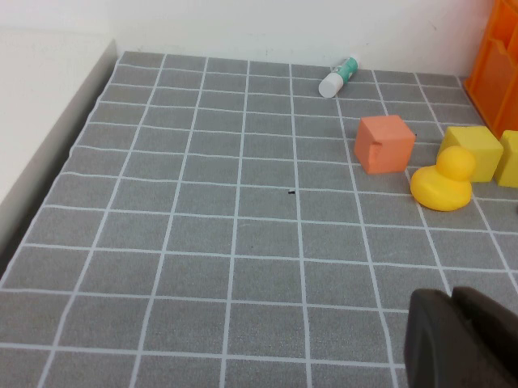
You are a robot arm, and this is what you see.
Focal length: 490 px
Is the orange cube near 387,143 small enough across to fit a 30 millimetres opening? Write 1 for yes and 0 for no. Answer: 0
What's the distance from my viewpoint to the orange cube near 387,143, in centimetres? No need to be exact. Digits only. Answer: 46
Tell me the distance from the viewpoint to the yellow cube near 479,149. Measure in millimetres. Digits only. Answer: 439
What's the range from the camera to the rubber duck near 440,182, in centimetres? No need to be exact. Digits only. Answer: 42
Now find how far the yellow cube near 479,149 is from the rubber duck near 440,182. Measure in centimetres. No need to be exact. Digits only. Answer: 5
